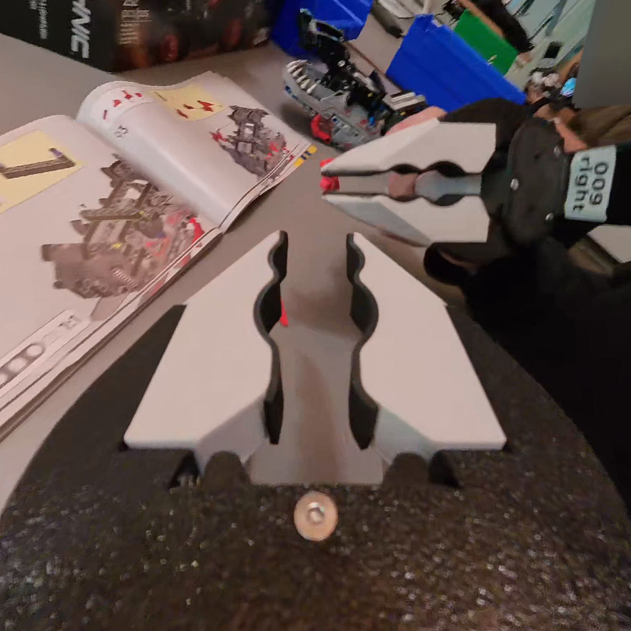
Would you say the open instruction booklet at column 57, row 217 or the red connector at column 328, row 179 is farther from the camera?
open instruction booklet
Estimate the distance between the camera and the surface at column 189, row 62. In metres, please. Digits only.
0.336
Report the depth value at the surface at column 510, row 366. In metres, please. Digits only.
0.080
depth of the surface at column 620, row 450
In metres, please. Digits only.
0.200
